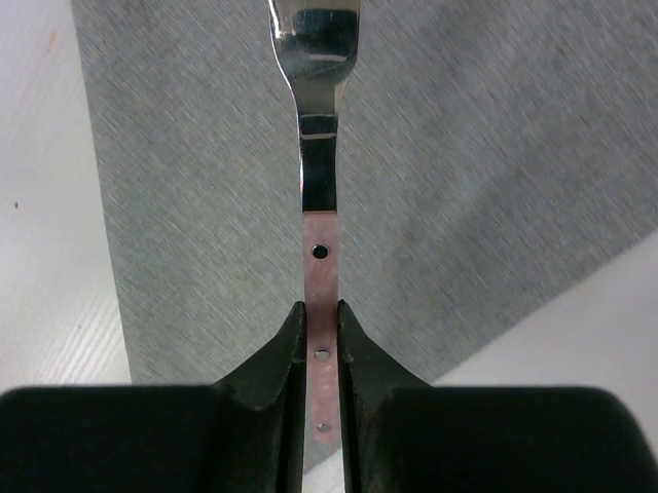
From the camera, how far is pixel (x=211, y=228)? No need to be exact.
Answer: 224 mm.
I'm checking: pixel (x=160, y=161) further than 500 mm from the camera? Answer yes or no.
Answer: No.
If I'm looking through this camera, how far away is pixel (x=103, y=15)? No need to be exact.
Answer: 198 mm.
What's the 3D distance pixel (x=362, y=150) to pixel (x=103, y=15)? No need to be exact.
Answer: 146 mm.
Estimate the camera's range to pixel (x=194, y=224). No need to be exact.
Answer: 224 mm.
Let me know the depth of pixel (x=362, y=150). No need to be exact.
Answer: 201 mm.
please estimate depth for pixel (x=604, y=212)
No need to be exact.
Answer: 193 mm.
